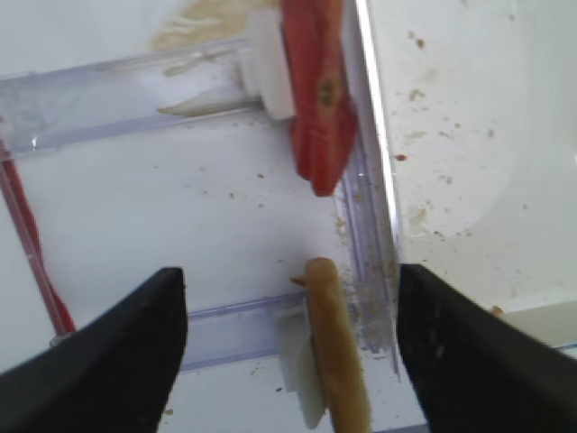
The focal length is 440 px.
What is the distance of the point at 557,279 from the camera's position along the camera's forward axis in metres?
0.247

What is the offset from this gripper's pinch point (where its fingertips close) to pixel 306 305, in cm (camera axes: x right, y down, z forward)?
(0.6, 1.7, 5.9)

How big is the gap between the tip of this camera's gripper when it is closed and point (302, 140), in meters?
0.073

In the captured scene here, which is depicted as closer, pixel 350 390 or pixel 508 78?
pixel 350 390

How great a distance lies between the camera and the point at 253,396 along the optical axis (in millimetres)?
264

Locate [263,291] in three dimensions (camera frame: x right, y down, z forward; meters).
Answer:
(-0.014, 0.053, 0.245)

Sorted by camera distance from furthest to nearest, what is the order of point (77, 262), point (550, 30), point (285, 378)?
point (285, 378) > point (77, 262) > point (550, 30)

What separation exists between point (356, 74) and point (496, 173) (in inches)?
3.56

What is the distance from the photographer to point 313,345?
17.4 centimetres

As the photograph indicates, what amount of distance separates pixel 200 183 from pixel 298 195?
2.01 inches

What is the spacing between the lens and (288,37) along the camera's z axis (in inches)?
6.56

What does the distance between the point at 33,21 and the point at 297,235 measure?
0.530 ft

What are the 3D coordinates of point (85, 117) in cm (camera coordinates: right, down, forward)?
(-9.9, -3.8, 21.6)

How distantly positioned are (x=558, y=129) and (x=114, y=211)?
9.04 inches

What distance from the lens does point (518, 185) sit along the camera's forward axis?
0.759 feet

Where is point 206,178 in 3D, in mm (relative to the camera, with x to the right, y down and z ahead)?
(-42, -9, 226)

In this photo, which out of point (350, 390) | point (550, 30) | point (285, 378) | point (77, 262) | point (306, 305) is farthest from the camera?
point (285, 378)

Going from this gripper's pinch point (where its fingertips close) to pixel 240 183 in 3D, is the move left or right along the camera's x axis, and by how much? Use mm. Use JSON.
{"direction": "left", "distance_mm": 26}

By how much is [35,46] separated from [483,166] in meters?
0.225

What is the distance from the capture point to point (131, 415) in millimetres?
84

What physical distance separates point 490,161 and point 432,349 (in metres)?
0.158

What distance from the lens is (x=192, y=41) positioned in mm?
208

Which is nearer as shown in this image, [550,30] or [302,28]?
[302,28]

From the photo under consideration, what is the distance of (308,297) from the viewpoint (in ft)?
0.588

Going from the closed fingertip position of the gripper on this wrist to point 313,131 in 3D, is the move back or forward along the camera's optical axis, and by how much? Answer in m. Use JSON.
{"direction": "forward", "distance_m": 0.045}

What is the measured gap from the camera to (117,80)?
0.212 meters

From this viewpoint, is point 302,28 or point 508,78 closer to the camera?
point 302,28
